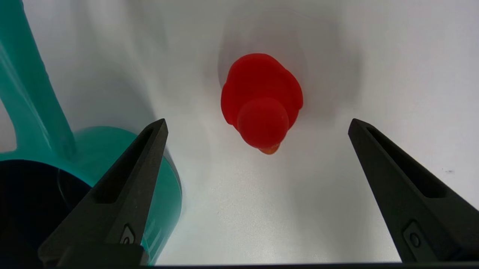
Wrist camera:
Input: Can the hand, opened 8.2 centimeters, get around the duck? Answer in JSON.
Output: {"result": true}
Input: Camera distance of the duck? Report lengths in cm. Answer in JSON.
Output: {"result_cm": 12.2}
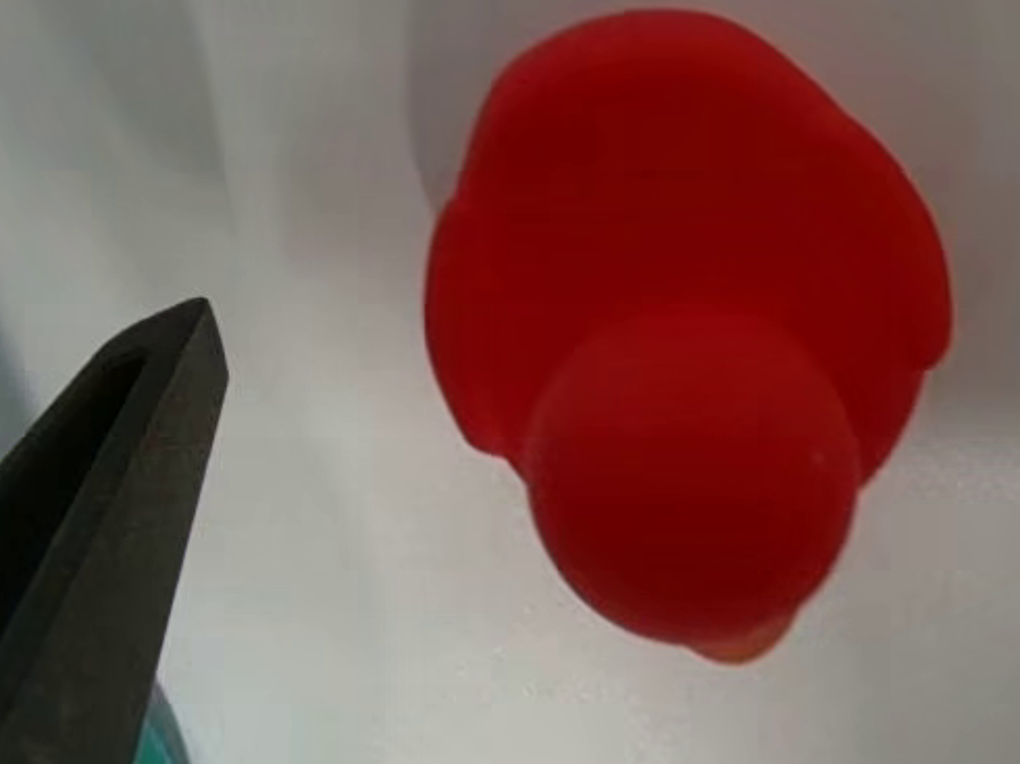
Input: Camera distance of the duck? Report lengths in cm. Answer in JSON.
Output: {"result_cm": 10.4}
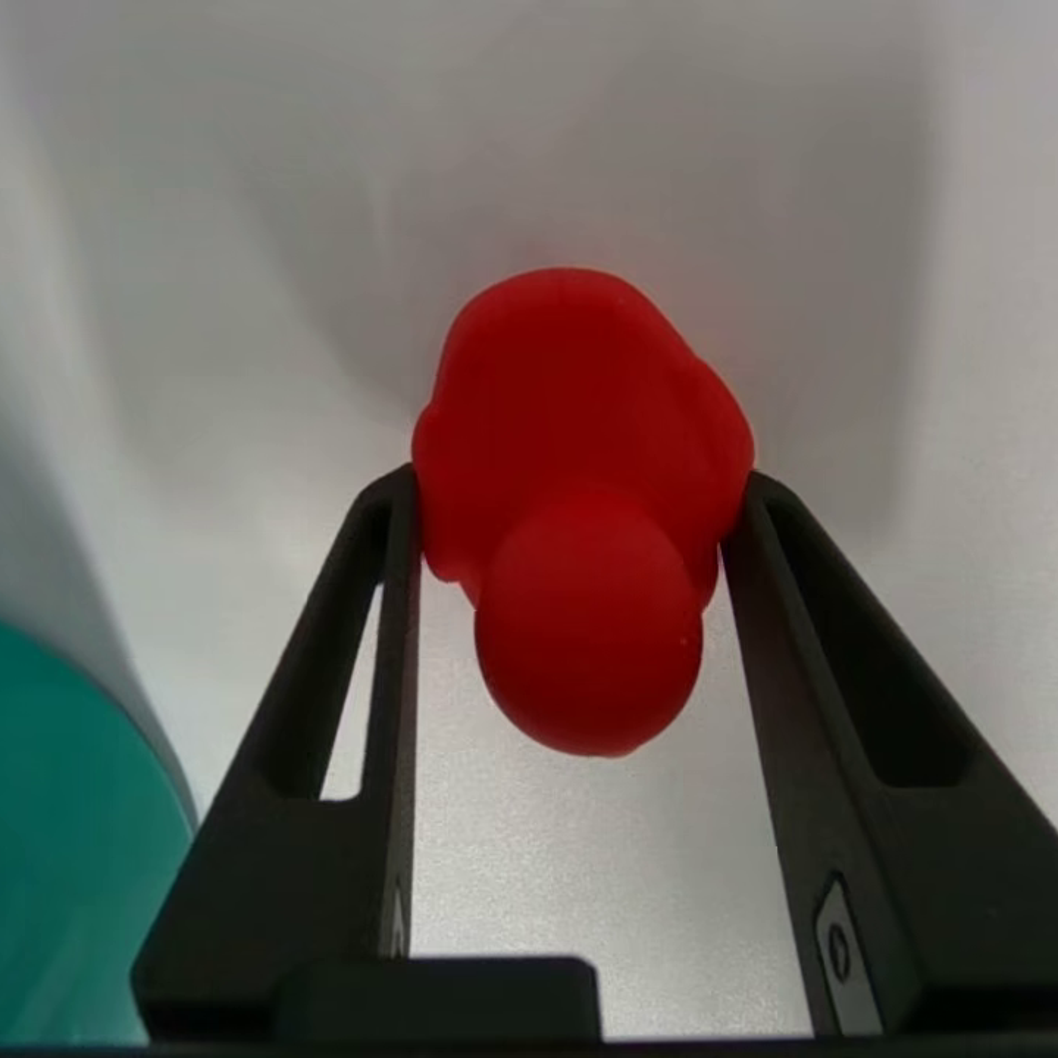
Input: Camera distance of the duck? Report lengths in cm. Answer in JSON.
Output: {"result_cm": 10.1}
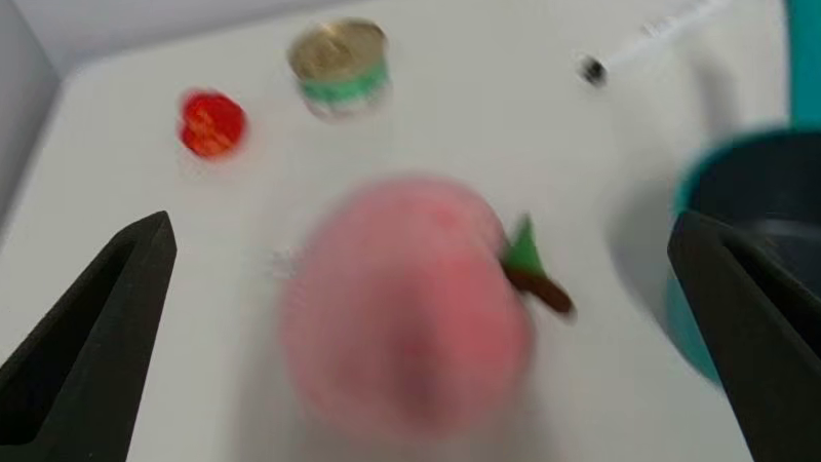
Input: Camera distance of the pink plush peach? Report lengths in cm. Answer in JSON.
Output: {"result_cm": 23.2}
